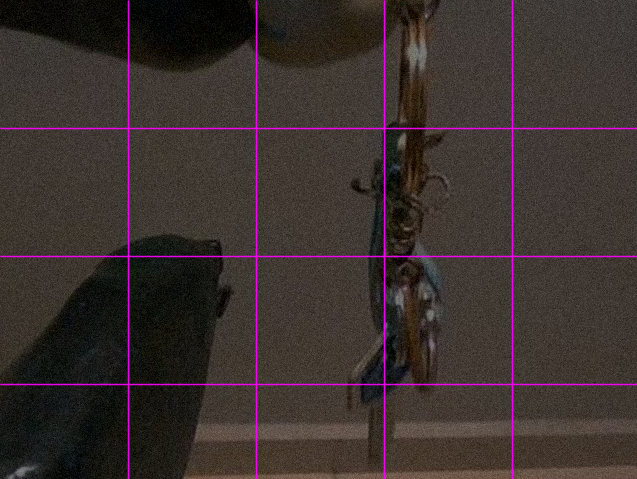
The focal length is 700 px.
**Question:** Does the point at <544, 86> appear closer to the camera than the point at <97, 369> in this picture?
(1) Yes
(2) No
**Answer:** 2

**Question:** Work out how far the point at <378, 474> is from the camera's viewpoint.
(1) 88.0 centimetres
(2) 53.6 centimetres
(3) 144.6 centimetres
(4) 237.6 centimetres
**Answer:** 1

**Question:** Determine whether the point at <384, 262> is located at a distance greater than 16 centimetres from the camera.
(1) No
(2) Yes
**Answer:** 1

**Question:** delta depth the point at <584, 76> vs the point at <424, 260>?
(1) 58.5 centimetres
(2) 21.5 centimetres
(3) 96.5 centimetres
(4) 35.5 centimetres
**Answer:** 4

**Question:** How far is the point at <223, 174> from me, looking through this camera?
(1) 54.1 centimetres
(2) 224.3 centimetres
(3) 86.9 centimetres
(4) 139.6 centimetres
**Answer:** 1

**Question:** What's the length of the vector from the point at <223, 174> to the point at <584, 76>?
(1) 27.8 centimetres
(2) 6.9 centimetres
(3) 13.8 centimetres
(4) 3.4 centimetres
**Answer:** 1

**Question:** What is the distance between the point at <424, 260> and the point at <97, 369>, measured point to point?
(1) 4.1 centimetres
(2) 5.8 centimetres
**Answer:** 2

